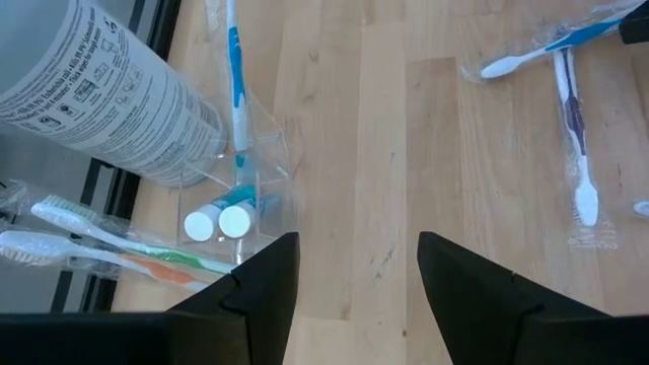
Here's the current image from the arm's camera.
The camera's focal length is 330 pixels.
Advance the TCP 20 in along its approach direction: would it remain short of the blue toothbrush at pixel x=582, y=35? No
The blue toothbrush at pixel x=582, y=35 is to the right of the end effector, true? Yes
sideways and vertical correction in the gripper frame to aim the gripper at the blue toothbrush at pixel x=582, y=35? Right: 8.4 in, then up: 3.2 in
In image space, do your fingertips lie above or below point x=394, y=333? Above
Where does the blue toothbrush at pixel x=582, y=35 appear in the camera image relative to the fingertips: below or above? Above
